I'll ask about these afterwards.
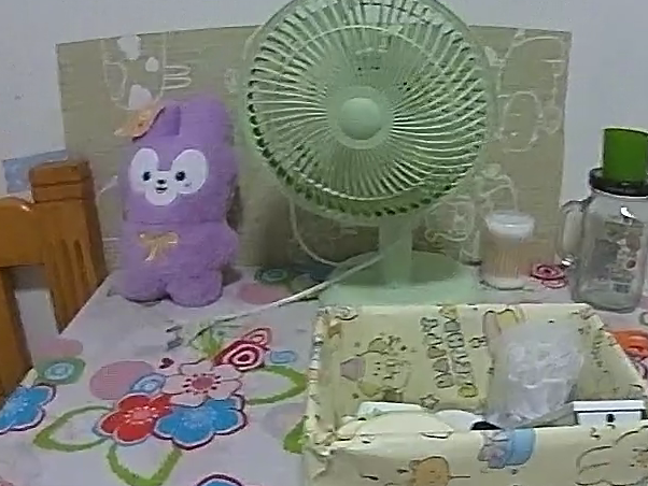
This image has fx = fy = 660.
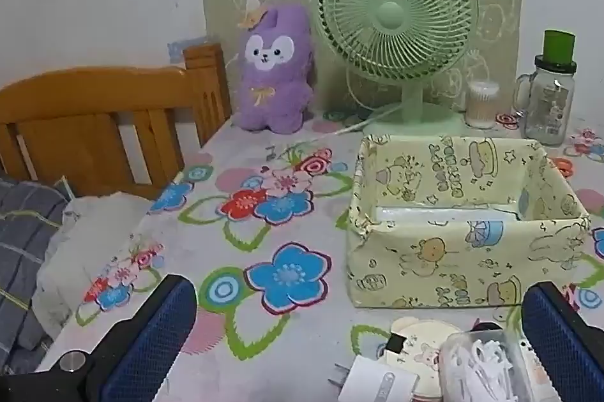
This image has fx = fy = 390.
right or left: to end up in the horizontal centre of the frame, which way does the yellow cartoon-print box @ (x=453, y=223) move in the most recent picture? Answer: left
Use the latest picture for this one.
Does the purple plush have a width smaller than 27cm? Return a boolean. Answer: true
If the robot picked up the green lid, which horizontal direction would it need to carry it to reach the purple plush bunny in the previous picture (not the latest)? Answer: left
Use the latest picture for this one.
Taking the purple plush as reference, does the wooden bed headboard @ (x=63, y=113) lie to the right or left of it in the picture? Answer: left
